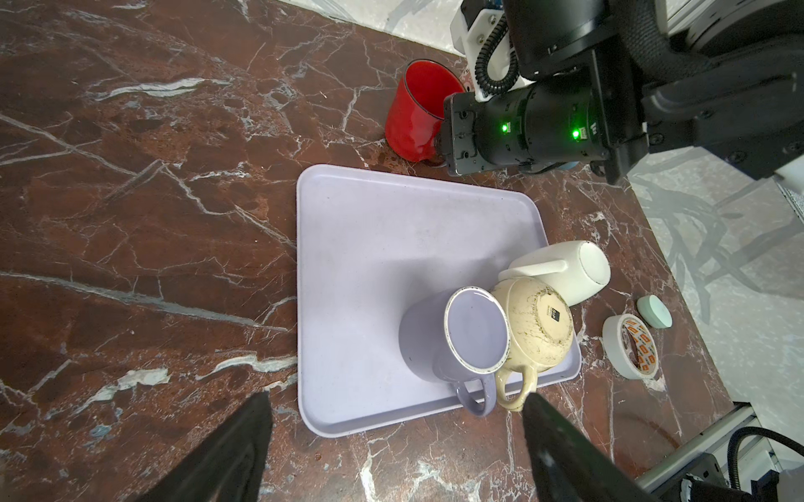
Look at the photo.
Switching sharp focus from the lilac mug at (453, 328) to the red mug at (428, 84), should the focus distance move nearer or farther?
A) nearer
B) farther
Answer:
B
If the camera panned right, would the cream mug at (537, 311)'s distance from the centre of the view grow?
A) no
B) yes
Answer:
A
Is a rightward sweep from the image centre the one that risks meeting the cream mug at (537, 311)?
A) no
B) yes
Answer:
B
